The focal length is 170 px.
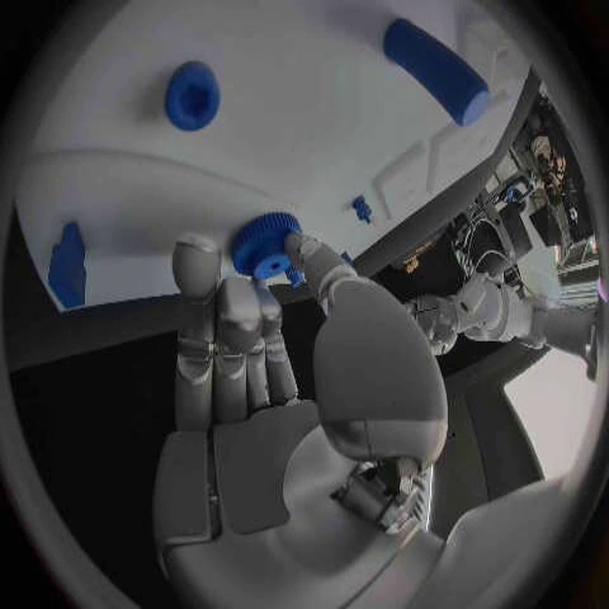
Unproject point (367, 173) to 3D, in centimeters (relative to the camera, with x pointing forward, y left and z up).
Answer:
(11.3, -5.3, 8.3)

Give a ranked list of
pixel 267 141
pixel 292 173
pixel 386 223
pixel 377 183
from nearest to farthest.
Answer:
pixel 267 141 < pixel 292 173 < pixel 377 183 < pixel 386 223

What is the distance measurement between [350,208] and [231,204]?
0.371 ft

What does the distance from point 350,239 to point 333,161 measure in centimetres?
13.6

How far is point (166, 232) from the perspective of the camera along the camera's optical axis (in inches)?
3.09

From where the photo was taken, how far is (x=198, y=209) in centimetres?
8.0

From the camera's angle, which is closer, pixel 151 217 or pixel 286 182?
pixel 151 217

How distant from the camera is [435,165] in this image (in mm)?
124

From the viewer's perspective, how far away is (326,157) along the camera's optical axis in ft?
0.284

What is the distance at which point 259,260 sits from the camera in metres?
0.125

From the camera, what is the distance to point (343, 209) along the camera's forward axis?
0.149 m

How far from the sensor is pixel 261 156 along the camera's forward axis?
68 mm

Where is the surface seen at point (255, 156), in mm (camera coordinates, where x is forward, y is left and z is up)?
(67, 20, 55)

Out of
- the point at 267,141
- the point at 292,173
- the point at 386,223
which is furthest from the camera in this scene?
the point at 386,223

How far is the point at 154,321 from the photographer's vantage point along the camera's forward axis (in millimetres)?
165

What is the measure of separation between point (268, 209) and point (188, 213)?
0.052m

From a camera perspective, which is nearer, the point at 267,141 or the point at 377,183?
the point at 267,141

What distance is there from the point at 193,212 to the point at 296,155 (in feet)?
0.201

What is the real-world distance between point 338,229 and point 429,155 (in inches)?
4.49

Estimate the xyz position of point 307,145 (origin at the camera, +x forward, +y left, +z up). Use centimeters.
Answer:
(7.3, -0.4, 6.6)

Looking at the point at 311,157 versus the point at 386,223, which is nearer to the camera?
the point at 311,157

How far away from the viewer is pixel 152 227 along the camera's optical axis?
0.070 m

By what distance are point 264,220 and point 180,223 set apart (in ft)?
0.178
